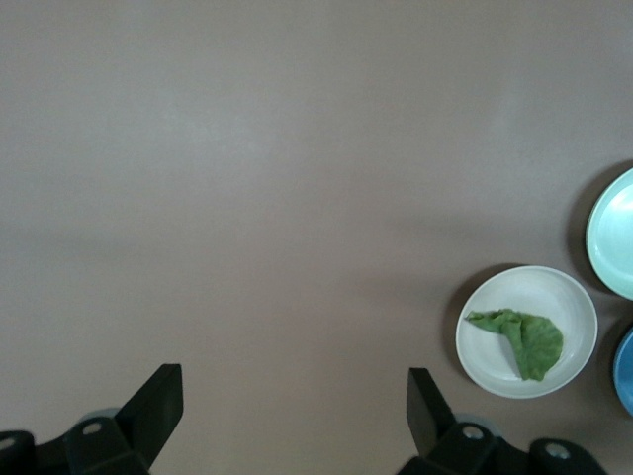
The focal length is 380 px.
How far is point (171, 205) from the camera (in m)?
0.551
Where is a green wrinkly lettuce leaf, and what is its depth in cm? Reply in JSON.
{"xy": [535, 338], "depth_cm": 54.4}
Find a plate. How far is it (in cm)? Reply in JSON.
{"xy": [530, 289], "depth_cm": 54.4}
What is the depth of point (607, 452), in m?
0.591
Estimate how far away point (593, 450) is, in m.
0.591
